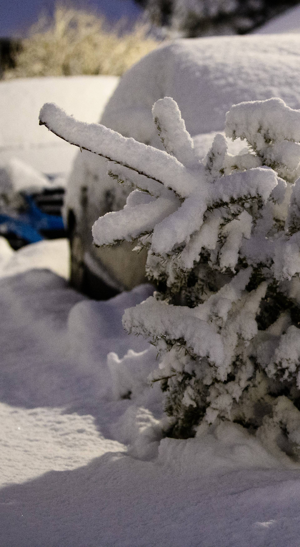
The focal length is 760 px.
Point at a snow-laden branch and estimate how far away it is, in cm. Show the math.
Pixel: (119, 149)
Edges: (40, 112), (195, 185)
Span in pixels = √((195 − 40)² + (185 − 112)²) = 171 px
Real span ≈ 42.0 cm
Distance from the camera = focal length × real span / span in pixels = 760 × 42.0 / 171 = 186.7 cm
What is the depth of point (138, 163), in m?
1.866
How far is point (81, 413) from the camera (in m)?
2.188
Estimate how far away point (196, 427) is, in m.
2.013
